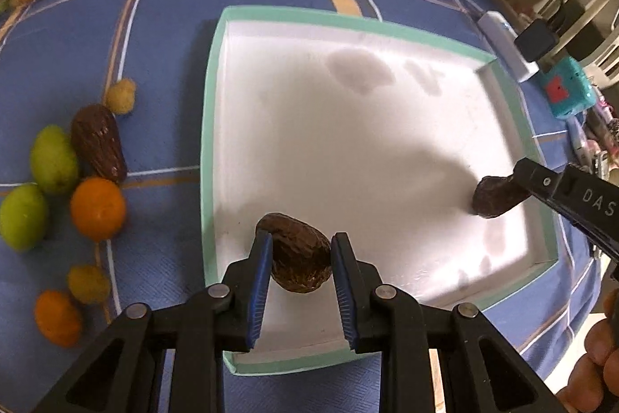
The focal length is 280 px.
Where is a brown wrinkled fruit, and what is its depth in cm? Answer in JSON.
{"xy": [302, 250], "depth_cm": 12.3}
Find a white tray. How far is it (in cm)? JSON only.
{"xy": [366, 129], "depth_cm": 19.1}
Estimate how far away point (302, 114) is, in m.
0.185
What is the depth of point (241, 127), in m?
0.173
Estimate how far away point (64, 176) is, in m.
0.119
